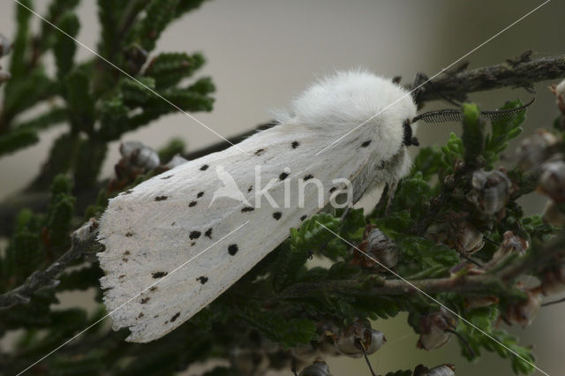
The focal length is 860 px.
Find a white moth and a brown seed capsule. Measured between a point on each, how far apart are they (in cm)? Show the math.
White moth: at (204, 221), depth ≈ 5.2 cm
Brown seed capsule: at (359, 339), depth ≈ 4.9 cm
Gap in the image plane ≈ 1.1 cm
Depth gap = 5.2 - 4.9 = 0.3 cm
Distance = √(gap in the image plane² + depth gap²) = √(1.1² + 0.3²) = 1.1 cm
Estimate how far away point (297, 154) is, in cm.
5.4
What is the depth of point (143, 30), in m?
0.06
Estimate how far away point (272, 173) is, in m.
0.05
